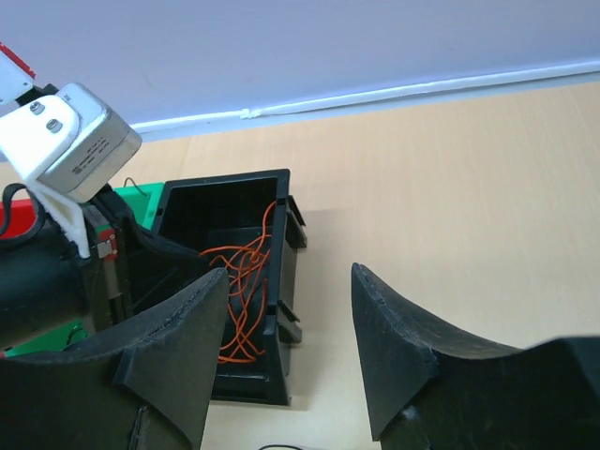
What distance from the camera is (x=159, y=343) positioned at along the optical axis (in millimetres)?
78

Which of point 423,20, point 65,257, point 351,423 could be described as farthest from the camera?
point 423,20

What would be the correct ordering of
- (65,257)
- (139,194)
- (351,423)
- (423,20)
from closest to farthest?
(65,257) < (351,423) < (139,194) < (423,20)

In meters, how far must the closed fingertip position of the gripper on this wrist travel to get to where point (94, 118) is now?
0.10

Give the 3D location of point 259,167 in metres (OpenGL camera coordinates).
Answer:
(-0.049, 0.070, -0.430)

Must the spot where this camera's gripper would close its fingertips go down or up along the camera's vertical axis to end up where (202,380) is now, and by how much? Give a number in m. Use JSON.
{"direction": "down", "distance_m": 0.026}

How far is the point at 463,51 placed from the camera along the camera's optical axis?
1.315 feet

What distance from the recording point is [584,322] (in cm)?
27.0

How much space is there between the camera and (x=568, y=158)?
0.34 meters

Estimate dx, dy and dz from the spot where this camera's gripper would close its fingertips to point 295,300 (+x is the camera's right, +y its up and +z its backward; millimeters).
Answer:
(0, -47, -185)

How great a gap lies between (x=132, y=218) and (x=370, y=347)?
0.479 feet

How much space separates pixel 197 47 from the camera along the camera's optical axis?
1.381ft

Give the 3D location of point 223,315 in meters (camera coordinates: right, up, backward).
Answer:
(-0.029, -0.033, -0.138)

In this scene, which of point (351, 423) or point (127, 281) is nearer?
point (127, 281)

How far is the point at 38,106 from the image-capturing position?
0.16 meters

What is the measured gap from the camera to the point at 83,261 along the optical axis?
0.18 m

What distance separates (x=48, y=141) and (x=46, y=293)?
0.08m

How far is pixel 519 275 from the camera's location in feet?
0.98

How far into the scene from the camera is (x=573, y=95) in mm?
376

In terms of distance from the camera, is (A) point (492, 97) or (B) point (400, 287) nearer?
(B) point (400, 287)

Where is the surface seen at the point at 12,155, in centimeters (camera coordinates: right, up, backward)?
(-12.0, 3.0, -15.2)

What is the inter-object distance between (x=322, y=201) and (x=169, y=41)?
0.833 ft

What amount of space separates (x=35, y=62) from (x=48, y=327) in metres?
0.42

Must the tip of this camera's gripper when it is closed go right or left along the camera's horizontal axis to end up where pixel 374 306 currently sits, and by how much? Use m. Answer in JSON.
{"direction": "right", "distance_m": 0.025}

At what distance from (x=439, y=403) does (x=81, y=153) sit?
164 mm

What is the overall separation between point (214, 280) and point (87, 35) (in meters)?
0.43
